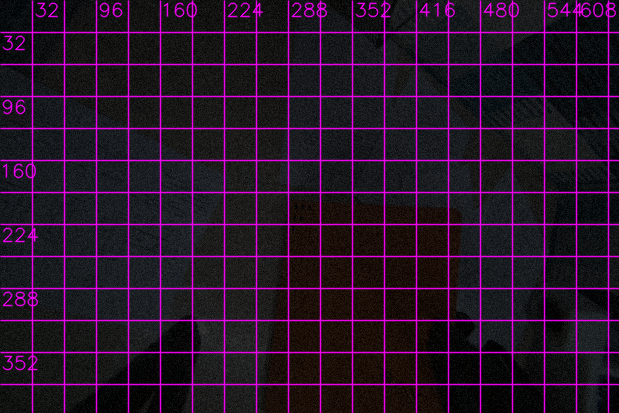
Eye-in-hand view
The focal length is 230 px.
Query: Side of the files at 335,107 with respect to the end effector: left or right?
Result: right
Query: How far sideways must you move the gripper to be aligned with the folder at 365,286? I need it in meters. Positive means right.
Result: 0.047
